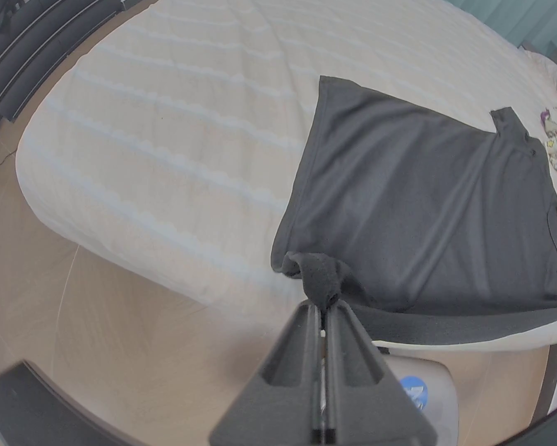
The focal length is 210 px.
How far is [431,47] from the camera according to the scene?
0.350m

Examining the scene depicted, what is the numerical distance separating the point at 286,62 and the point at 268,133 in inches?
5.94

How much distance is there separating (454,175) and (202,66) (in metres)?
0.435

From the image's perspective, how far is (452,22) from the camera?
429 mm

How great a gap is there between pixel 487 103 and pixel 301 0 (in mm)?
547

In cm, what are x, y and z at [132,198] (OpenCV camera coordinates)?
(-17.6, -2.4, 23.8)

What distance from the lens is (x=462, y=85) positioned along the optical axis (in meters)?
0.316

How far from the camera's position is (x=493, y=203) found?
0.236 m

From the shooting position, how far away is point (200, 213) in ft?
0.773

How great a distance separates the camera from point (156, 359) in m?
0.572

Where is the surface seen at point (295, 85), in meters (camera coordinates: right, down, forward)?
(0.019, -0.206, 0.285)

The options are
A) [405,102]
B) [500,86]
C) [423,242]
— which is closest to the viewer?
[423,242]

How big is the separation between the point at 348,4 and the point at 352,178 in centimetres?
56.5

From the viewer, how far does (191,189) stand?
0.241m

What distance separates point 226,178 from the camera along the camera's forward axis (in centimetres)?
24.5

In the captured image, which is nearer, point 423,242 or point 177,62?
point 423,242

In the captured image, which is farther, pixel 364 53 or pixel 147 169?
pixel 364 53

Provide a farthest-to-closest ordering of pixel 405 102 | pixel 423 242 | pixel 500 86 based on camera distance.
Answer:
pixel 500 86, pixel 405 102, pixel 423 242

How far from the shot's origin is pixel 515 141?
268mm

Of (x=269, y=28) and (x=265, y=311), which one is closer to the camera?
(x=265, y=311)

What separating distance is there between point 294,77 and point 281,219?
23.1 centimetres

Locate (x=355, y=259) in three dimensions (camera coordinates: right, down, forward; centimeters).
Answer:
(8.0, 4.0, 21.9)

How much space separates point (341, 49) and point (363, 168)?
0.277 m
